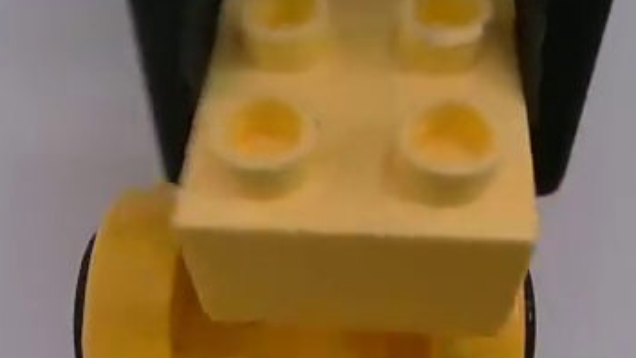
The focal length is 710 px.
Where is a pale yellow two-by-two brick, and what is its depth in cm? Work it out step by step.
Location: (356, 241)
Edges: (186, 157), (529, 155)
Size in the image = sqrt((529 - 186)^2 + (157 - 155)^2) = 343 px
Real size ≈ 3.2 cm
Distance from the camera = focal length * real size / size in the image = 710 * 3.2 / 343 = 6.6 cm
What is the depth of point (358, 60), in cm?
7.2
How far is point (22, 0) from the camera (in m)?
0.165
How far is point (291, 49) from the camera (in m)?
0.070
